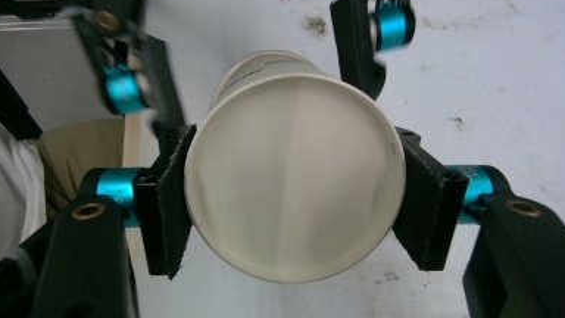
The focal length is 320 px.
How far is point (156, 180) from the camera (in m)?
0.076
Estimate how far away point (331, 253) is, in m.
0.091
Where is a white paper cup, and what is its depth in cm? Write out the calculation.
Location: (296, 167)
Opposite edges: (239, 269), (346, 84)
Apparent size = sqrt((346 - 239)**2 + (269 - 84)**2) = 214 px
True size ~ 5.9 cm
Distance = focal length * true size / apparent size = 320 * 5.9 / 214 = 8.8 cm
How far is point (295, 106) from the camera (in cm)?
8.3
